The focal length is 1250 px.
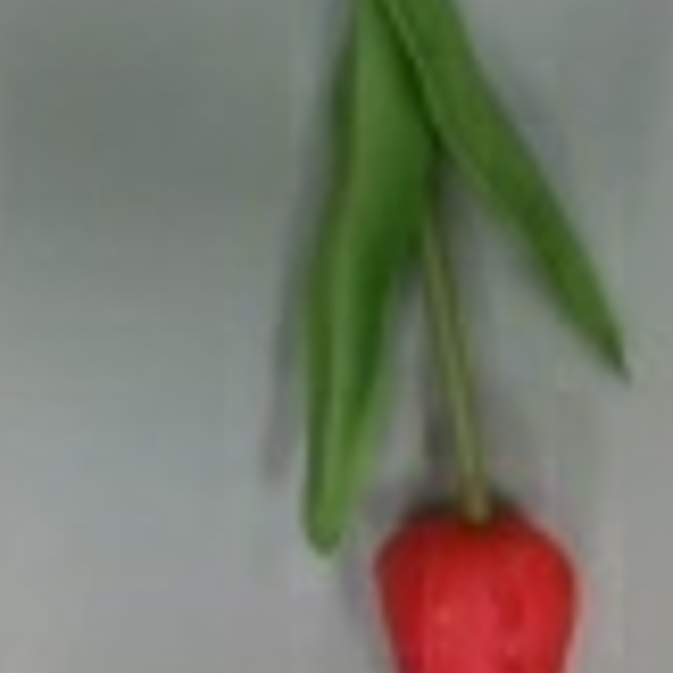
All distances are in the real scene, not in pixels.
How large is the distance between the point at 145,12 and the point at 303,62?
0.082ft

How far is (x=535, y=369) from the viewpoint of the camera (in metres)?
0.213

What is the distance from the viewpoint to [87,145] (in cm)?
20.1

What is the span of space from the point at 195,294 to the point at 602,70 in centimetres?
7.5

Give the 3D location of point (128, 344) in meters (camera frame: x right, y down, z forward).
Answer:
(-0.035, 0.001, 0.214)

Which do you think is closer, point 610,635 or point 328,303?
point 328,303

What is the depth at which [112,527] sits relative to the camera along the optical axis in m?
0.228

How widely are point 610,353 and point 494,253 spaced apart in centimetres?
2.5

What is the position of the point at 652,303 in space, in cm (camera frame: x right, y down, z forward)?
(5.2, -0.6, 20.8)

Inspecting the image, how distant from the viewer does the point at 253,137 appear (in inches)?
7.85

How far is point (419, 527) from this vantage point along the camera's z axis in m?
0.208

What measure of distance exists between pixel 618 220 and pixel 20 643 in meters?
0.134

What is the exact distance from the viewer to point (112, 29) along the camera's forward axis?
0.635 ft

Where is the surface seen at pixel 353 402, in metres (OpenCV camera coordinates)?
(0.003, 0.010, 0.192)

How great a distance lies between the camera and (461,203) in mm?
203

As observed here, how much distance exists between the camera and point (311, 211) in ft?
0.670

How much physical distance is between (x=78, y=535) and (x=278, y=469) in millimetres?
39

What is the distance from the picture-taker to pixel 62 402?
0.219 metres

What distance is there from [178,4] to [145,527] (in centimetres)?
9.3
